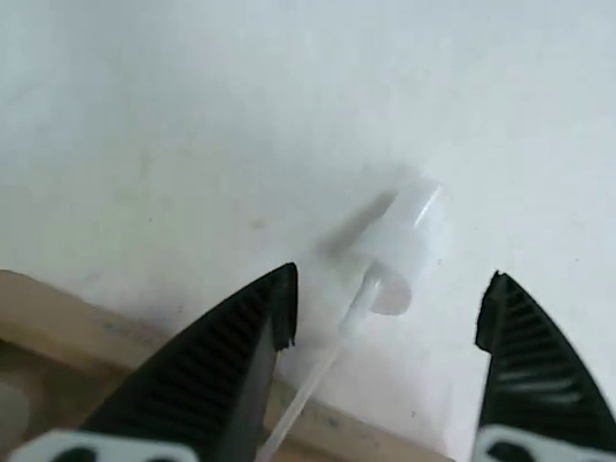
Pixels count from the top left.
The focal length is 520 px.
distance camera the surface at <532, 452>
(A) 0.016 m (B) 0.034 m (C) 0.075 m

(C) 0.075 m

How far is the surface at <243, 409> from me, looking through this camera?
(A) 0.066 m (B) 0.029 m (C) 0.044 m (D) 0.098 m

(D) 0.098 m

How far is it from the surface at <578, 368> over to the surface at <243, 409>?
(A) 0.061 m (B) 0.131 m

(A) 0.061 m

